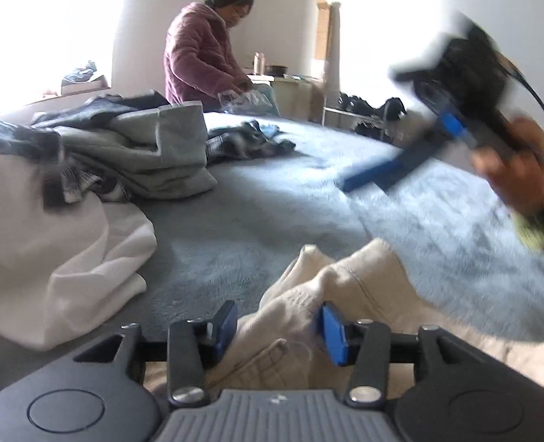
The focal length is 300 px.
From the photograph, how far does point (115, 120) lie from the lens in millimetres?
353

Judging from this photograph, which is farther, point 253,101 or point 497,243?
point 253,101

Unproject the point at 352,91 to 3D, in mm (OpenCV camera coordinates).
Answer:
(569, -932, 1948)

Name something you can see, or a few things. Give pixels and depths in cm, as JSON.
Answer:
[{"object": "wide bed", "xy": [275, 203], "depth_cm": 39.1}, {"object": "grey sweatshirt", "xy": [154, 147], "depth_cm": 34.9}, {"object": "white garment", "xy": [53, 251], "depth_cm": 21.9}, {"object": "mauve fleece", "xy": [197, 59], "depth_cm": 113.5}]

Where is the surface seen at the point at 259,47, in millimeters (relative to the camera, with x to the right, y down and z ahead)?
(-116, -1494, 2271)

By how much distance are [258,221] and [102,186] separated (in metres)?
0.184

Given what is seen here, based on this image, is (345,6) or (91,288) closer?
(91,288)

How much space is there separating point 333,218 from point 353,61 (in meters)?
1.938

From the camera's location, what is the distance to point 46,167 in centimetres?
25.1

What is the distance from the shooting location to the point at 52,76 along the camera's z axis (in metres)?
1.605

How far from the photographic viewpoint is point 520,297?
0.229m

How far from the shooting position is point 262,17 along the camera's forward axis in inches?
84.61

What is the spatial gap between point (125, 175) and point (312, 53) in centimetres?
213.8

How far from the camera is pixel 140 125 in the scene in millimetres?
344

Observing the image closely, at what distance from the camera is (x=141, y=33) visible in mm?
1698

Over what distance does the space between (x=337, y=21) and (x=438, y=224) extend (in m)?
2.060

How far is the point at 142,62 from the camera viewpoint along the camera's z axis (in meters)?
1.813

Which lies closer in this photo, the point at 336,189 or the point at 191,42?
the point at 336,189
